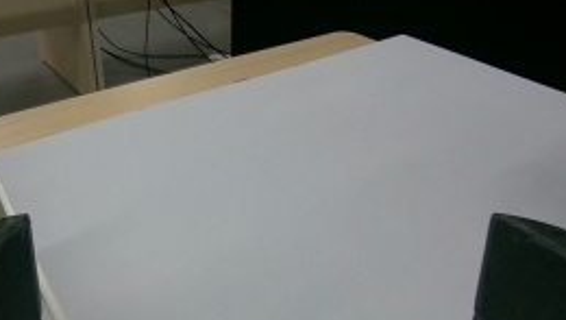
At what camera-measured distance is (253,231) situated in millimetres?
313

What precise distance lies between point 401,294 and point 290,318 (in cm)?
7.1

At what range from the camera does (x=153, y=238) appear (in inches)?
11.59

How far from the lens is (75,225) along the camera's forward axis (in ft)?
0.96

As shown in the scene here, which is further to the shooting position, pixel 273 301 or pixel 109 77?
pixel 109 77

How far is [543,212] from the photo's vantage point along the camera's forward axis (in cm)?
37.3

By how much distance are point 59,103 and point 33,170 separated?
160 millimetres

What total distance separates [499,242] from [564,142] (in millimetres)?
435

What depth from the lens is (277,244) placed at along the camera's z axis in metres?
0.30

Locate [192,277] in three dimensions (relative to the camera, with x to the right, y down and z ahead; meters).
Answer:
(-0.053, 0.070, 0.271)

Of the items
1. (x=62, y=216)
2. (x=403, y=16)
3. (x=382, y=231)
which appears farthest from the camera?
(x=403, y=16)

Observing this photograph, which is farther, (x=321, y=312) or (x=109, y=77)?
(x=109, y=77)

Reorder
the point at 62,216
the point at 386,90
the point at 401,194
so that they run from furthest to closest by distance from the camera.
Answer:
the point at 386,90, the point at 401,194, the point at 62,216

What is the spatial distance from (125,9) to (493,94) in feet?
4.81

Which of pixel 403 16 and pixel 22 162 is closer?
pixel 22 162

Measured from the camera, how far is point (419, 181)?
389mm

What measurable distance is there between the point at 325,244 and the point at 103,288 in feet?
0.47

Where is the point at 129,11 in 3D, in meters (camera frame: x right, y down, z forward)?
(-0.559, -0.538, 1.700)

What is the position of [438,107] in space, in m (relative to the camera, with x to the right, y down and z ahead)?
(0.154, -0.051, 0.507)

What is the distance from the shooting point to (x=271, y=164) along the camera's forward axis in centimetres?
38.3

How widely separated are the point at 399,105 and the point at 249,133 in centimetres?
16.9

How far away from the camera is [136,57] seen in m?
2.07

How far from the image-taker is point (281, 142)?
41.4 centimetres
